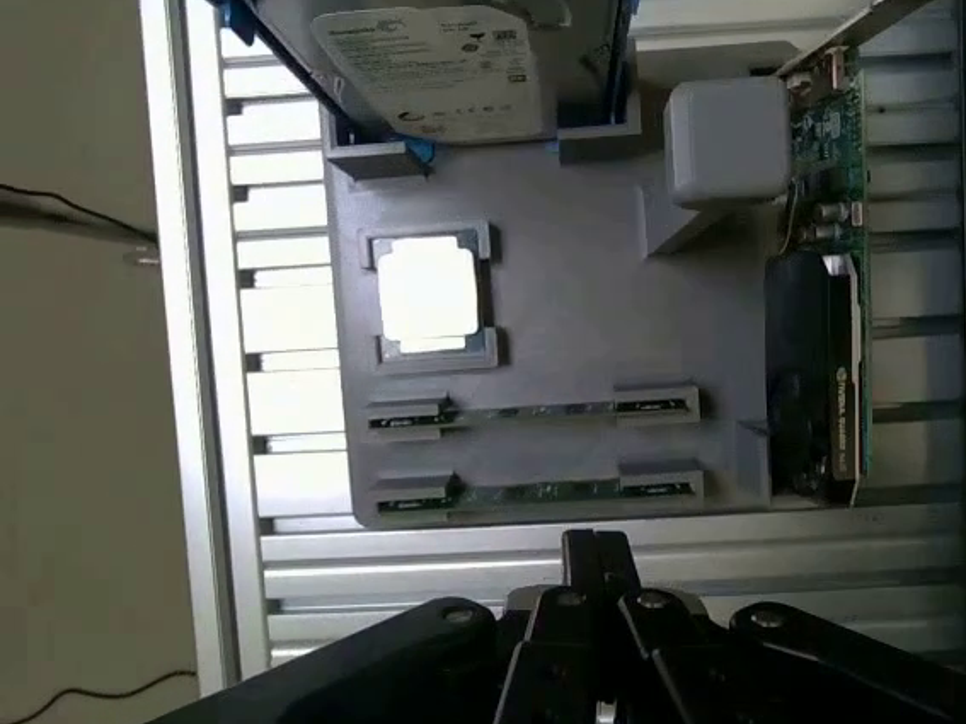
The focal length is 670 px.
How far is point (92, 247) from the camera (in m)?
1.189
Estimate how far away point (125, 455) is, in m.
1.213
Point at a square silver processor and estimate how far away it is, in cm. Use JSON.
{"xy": [430, 290], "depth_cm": 29.4}
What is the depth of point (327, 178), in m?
0.307
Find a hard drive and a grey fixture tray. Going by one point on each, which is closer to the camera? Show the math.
Hard drive: at (452, 46), depth: about 20.3 cm
Grey fixture tray: at (563, 276), depth: about 30.5 cm
Comparison: 20.3 < 30.5
Closer to the camera: hard drive
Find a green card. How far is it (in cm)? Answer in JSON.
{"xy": [835, 293], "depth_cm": 22.8}
